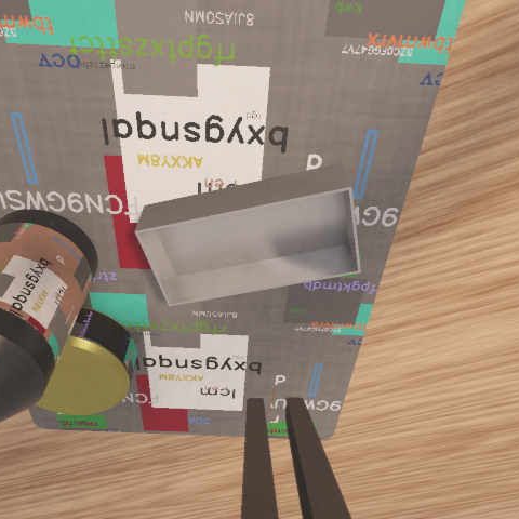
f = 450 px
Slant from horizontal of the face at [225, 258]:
0°
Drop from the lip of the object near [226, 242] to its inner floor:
3 cm
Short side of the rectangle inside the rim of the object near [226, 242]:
5 cm
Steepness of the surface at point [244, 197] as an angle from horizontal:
90°
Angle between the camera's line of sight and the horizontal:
53°
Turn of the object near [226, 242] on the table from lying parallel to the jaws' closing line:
14°
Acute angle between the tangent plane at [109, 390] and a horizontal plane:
0°
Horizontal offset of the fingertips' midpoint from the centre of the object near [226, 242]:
5 cm
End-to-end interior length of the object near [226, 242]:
11 cm
